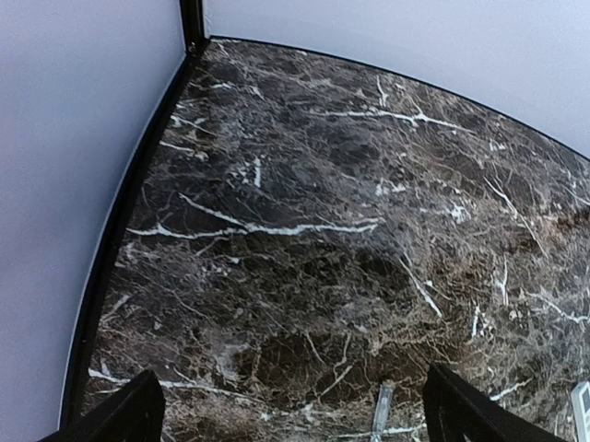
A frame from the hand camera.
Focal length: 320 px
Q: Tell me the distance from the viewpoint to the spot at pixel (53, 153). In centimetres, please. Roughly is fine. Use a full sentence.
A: Seen from the camera, the spot at pixel (53, 153) lies at a depth of 22 centimetres.
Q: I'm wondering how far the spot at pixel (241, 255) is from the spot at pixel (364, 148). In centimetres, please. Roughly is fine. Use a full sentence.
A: Going straight from the spot at pixel (364, 148) to the spot at pixel (241, 255) covers 21 centimetres.
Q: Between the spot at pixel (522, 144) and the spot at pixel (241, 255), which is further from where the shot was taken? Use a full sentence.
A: Of the pair the spot at pixel (241, 255) and the spot at pixel (522, 144), the one farther out is the spot at pixel (522, 144).
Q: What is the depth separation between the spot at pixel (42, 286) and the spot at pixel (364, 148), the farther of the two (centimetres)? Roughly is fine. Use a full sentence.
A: Depth-wise, the spot at pixel (364, 148) exceeds the spot at pixel (42, 286) by 17 centimetres.
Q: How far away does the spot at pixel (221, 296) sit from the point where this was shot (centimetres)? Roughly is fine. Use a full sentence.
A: From the lens, the spot at pixel (221, 296) is about 31 centimetres away.
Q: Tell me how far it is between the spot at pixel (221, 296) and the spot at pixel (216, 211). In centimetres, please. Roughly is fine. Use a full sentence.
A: distance from the spot at pixel (221, 296) to the spot at pixel (216, 211) is roughly 9 centimetres
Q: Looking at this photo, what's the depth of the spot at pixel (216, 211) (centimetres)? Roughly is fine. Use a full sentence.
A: The spot at pixel (216, 211) lies at roughly 34 centimetres from the camera.
